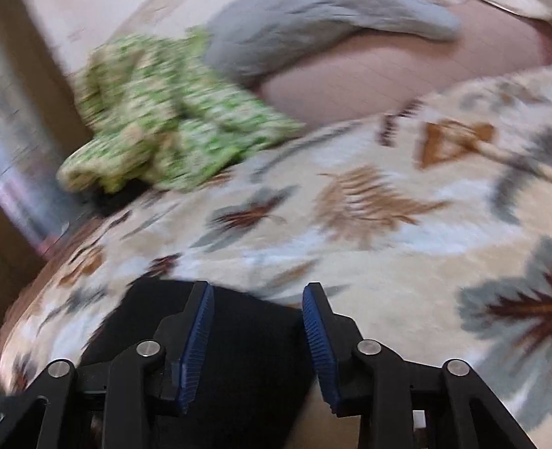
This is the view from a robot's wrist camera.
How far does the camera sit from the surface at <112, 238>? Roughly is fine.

61 cm

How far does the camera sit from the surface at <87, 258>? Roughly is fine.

56 cm

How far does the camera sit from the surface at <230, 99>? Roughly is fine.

61 cm

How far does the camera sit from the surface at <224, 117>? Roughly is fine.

60 cm

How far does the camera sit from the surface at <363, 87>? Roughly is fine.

55 cm

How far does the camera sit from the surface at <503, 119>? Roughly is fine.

32 cm

